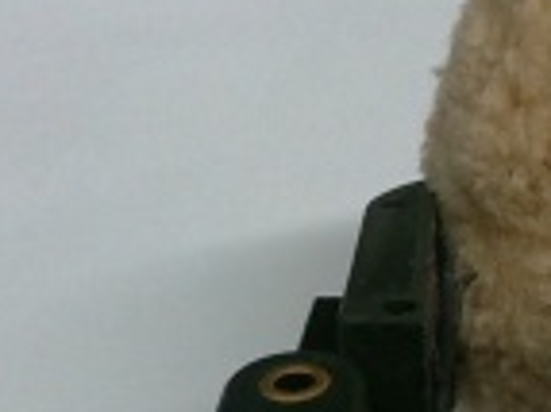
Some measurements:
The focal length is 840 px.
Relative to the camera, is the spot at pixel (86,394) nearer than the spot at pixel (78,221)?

Yes.

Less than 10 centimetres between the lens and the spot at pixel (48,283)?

No.

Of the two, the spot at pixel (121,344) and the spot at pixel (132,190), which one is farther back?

The spot at pixel (132,190), I'd say.

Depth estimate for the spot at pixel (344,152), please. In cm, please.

23 centimetres or so.

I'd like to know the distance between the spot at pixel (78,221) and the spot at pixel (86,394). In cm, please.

Straight line: 5 centimetres.

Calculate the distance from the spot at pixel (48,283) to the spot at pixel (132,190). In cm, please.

It's about 3 centimetres.

